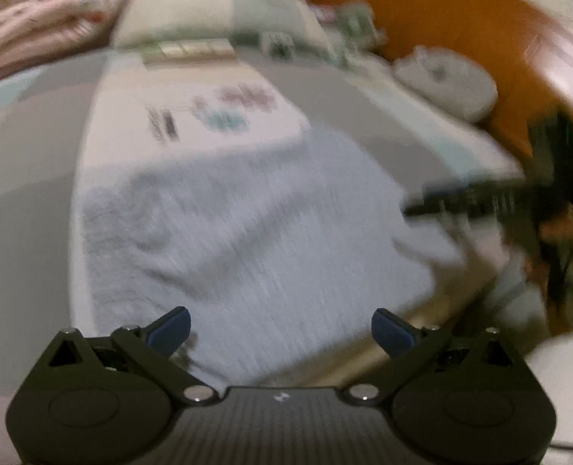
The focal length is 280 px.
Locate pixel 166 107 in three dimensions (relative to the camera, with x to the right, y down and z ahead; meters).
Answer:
(-0.193, -0.205, 0.394)

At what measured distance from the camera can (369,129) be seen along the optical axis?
1.560 ft

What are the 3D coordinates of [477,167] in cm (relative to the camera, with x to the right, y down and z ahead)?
(42.6, -14.8, 51.3)

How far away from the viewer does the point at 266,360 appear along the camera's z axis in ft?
0.56

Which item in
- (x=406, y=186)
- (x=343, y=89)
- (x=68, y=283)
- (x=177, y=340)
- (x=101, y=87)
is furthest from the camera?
(x=343, y=89)

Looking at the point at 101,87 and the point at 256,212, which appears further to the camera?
the point at 101,87

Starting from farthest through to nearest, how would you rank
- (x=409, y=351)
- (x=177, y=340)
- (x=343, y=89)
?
(x=343, y=89) > (x=177, y=340) > (x=409, y=351)

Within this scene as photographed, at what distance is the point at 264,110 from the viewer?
17.32 inches

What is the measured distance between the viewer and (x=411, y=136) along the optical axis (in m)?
0.51

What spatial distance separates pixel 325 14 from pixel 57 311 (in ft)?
4.52

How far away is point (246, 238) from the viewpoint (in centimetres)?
22.7

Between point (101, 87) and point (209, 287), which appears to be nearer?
point (209, 287)

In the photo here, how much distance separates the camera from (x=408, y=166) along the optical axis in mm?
411

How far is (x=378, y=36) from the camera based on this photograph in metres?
1.04

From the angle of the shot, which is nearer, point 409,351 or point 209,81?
point 409,351

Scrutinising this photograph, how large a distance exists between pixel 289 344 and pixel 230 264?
74mm

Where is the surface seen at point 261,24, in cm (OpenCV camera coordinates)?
(-7.2, -63.9, 68.7)

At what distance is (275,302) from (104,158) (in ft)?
0.88

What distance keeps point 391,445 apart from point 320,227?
0.729 feet

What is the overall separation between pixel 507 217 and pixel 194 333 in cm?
23.7

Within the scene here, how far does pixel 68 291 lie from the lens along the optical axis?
0.574 ft

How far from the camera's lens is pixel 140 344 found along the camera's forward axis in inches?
3.12

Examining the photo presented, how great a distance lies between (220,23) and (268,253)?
2.566ft
